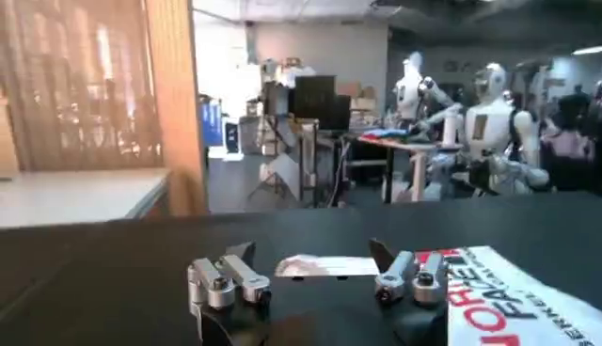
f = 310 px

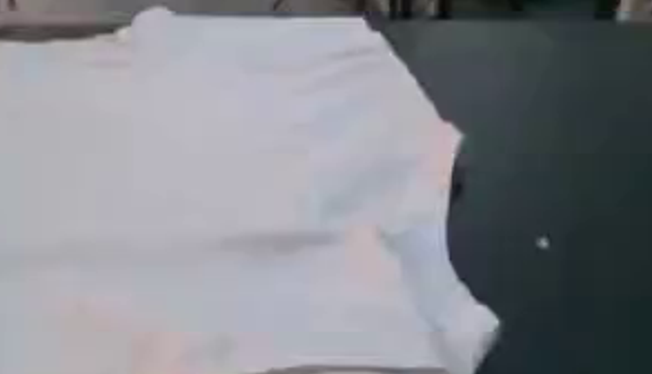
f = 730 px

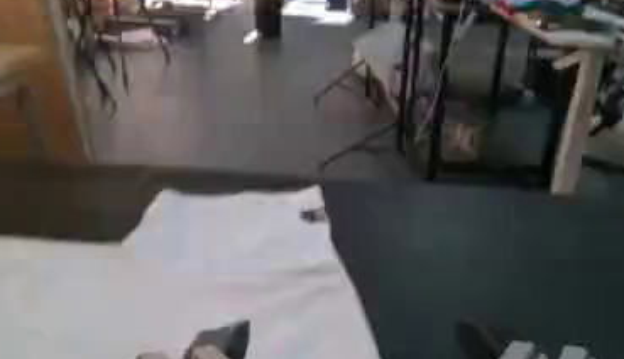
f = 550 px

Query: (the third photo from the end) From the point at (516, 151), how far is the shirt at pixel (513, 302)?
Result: 2.02m.
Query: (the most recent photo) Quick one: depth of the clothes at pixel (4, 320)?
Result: 0.43m.
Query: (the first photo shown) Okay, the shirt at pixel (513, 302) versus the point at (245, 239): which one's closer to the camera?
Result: The shirt at pixel (513, 302).
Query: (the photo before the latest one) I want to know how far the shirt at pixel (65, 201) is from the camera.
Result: 0.36m.
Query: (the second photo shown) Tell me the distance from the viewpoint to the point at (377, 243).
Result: 0.31m.
